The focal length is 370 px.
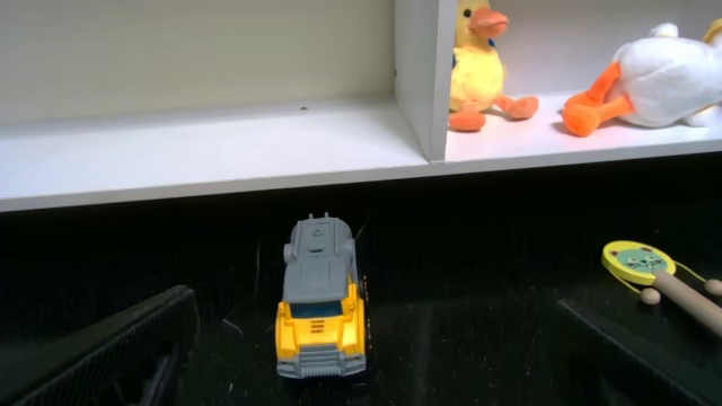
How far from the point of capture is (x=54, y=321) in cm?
30.3

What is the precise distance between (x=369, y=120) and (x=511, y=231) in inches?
7.30

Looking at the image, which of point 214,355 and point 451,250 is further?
point 451,250

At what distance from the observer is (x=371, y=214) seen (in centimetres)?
40.6

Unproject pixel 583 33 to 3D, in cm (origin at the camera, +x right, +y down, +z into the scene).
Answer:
(24.7, -18.3, 38.8)

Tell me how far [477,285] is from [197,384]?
22.6 centimetres

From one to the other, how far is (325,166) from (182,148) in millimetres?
154

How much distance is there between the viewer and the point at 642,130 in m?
0.319

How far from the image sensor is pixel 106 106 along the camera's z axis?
45.1 cm

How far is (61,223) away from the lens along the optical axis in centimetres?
42.8

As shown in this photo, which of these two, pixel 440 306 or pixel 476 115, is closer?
pixel 440 306

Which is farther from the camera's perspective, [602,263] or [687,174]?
[687,174]

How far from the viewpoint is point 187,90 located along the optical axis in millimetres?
447

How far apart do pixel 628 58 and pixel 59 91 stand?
60.5 centimetres

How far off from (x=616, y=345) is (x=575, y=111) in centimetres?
29.7

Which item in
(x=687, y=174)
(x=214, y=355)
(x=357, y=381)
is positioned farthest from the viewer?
(x=687, y=174)

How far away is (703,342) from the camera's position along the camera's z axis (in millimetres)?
251

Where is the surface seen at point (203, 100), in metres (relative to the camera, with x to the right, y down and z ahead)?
(-0.186, -0.129, 0.454)

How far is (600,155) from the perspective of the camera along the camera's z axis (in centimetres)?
29.9

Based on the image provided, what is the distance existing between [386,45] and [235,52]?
0.585 ft

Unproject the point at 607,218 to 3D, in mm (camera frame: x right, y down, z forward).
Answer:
(263, 15, 375)

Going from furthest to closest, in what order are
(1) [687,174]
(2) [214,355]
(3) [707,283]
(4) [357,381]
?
(1) [687,174] → (3) [707,283] → (2) [214,355] → (4) [357,381]

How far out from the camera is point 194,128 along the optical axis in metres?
0.400
